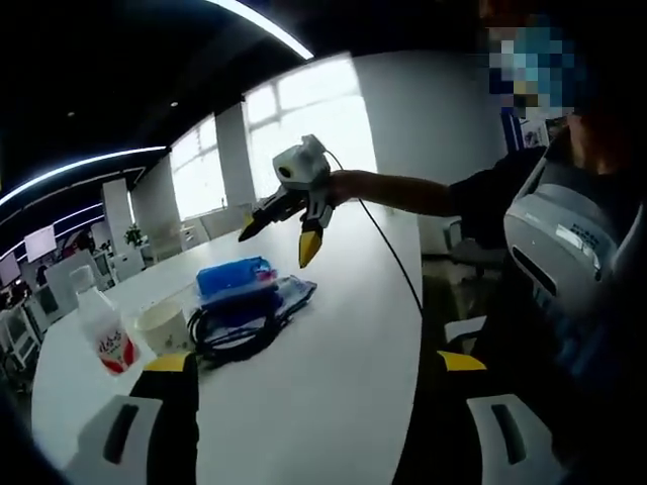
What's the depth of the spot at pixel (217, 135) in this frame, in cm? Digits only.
279.0
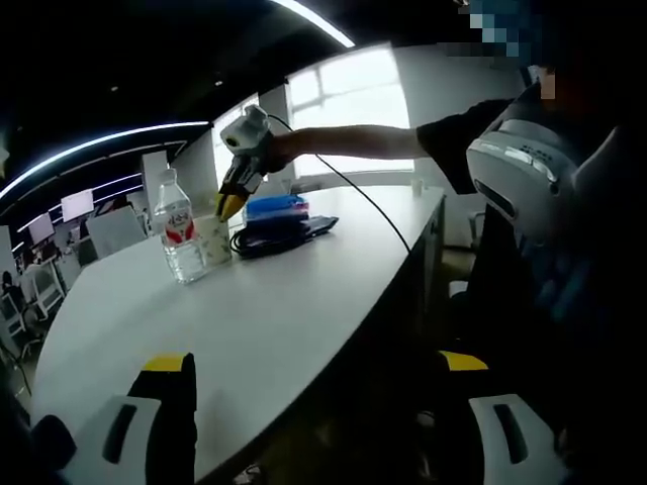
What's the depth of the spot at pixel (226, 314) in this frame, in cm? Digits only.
20.5
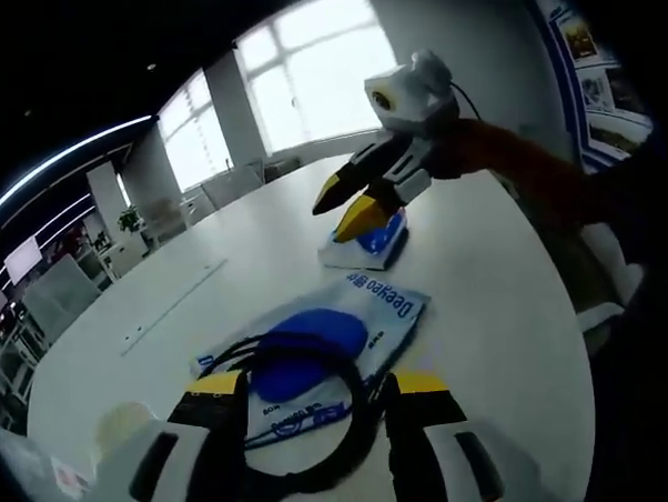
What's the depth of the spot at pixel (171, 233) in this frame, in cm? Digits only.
211.8
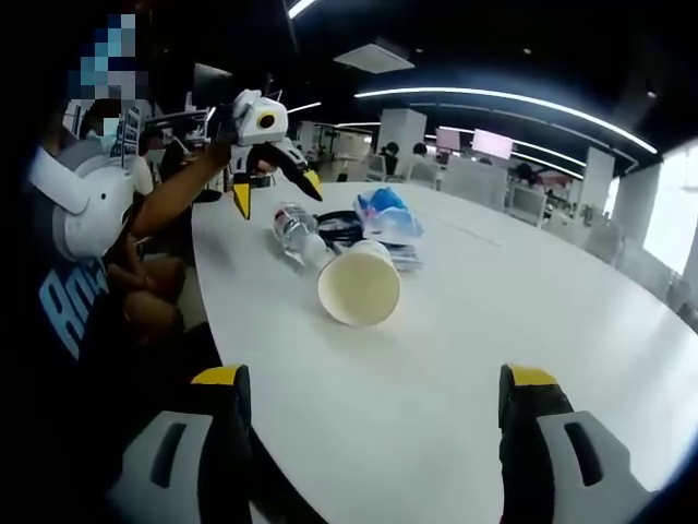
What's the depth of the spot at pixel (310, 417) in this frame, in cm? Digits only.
13.2
